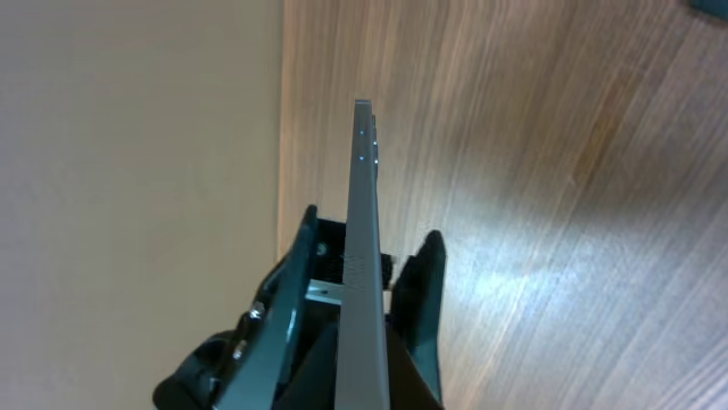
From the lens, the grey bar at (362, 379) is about 6.5 cm away.
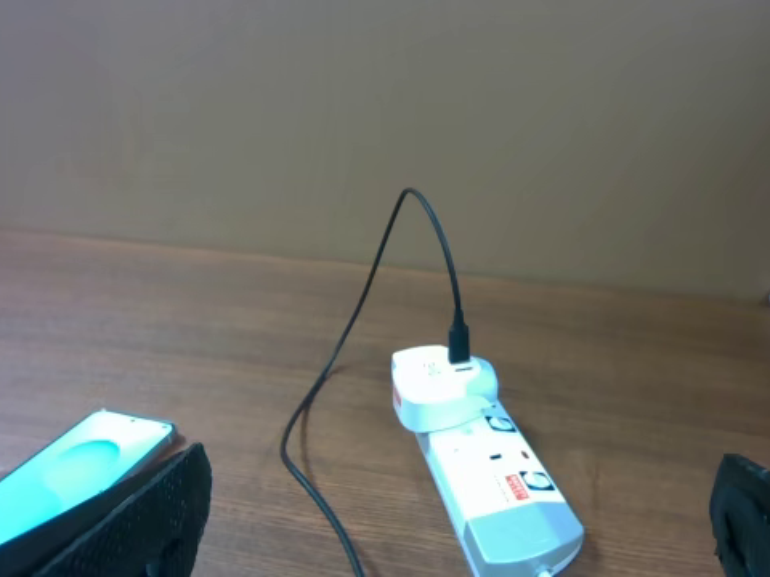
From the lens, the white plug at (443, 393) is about 34.0 cm away.
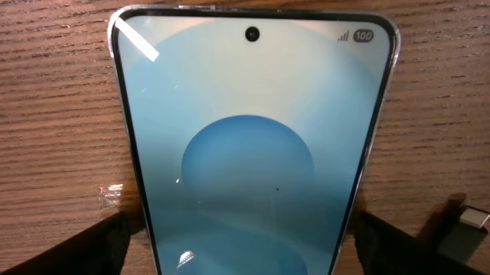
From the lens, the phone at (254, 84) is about 6.7 cm away.
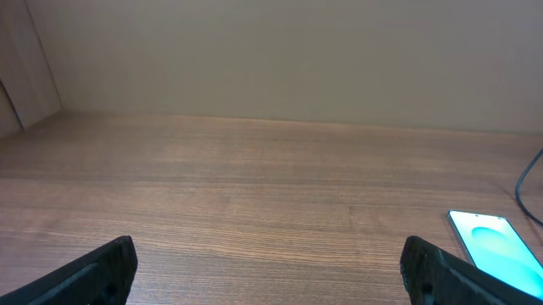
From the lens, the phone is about 30.3 cm away.
